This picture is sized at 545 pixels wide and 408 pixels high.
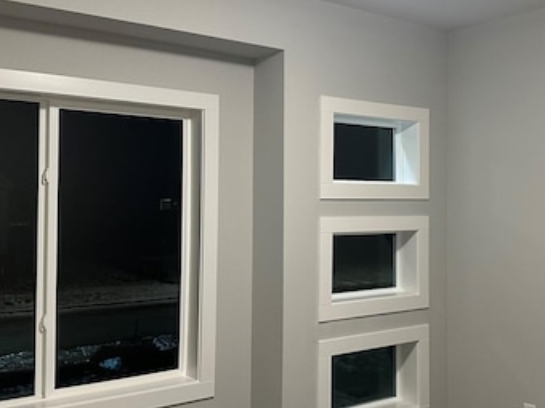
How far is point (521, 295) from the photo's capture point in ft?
12.2

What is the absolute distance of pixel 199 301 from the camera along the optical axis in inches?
142

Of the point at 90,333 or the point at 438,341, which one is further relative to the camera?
the point at 438,341

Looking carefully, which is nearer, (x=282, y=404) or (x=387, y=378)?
(x=282, y=404)

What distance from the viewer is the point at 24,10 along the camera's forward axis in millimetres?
2935

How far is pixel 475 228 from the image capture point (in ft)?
13.1

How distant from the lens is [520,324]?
3.72 meters

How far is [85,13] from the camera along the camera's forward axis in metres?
2.97

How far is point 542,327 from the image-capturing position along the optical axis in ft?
11.8

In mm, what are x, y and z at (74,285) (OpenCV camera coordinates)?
(-914, 380, 3394)

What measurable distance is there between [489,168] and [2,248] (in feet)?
8.36

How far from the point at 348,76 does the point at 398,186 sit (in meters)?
0.69

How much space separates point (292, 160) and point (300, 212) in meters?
0.26

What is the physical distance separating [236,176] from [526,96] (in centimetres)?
164

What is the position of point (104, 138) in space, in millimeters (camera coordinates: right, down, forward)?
(-794, -316, 3454)

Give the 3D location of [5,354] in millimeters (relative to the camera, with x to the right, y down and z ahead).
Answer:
(-1164, 662, 3237)

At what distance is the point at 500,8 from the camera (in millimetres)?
3644

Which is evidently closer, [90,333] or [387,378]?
[90,333]

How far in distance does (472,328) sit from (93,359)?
2078 mm

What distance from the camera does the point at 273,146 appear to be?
3571 mm

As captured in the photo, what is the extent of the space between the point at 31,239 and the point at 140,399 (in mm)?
891
